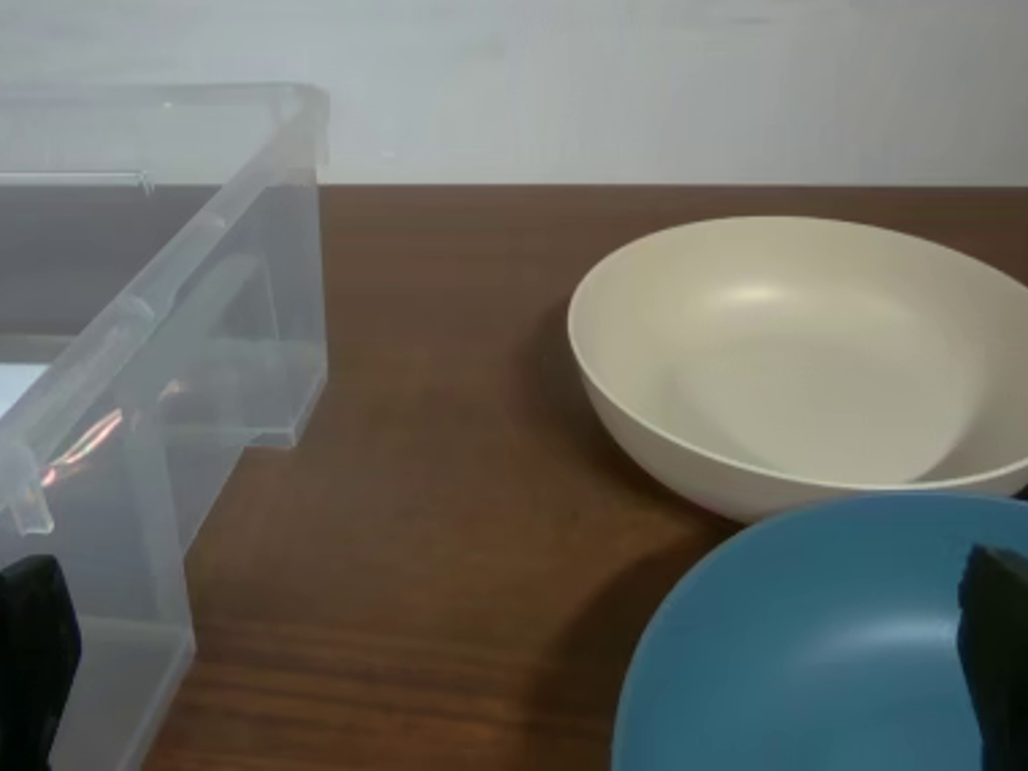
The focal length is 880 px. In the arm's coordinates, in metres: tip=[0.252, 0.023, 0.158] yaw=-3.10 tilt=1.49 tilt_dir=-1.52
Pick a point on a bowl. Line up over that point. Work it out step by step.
Bowl: pixel (823, 363)
Spot straight below the gripper: below the image
Error right in the image ≈ 0.145 m
Error up in the image ≈ 0.275 m
Image right, in the arm's axes = (cos(yaw), sin(yaw)) = (cos(-3.10), sin(-3.10)) = (-0.999, -0.042)
Image up, in the arm's axes = (-sin(yaw), cos(yaw)) = (0.042, -0.999)
Move = error right × image right + error up × image up = 0.145 × (-0.999, -0.042) + 0.275 × (0.042, -0.999) = (-0.133, -0.281) m
Target = tip + move = (0.252, 0.023) + (-0.133, -0.281) = (0.119, -0.258) m
Length of the move = √((-0.133)² + (-0.281)²) = 0.311 m
Lined up already (within 0.02 m)? 0.311 ≥ 0.02, so no
